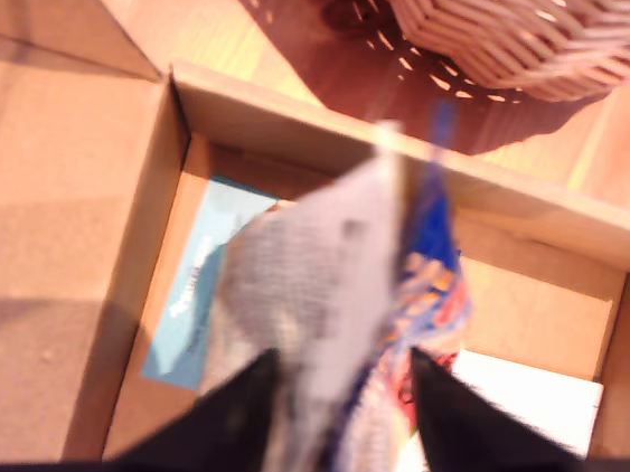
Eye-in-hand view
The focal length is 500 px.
Input: Would point (317, 176) be more than 12 centimeters from the camera in this shot?
Output: yes
Input: Find the distance between point (186, 425) and the camera.
Output: The camera is 9.1 centimeters from point (186, 425).
Input: Where along the depth axis is point (84, 248), counting from the camera?
Output: Somewhere near 12.7 centimeters.
Input: What distance is point (261, 150) from the camera at?
Output: About 18.5 centimeters.
Input: Order point (179, 147) and point (470, 374) by distance to the camera: which is closest?
Output: Point (179, 147), by the look of it.
Input: Where along the depth axis is point (351, 45), counting from the camera?
Output: Its depth is about 20.3 centimeters.
Input: How far is point (317, 176) from point (179, 147)?
Output: Roughly 5.4 centimeters in a straight line.
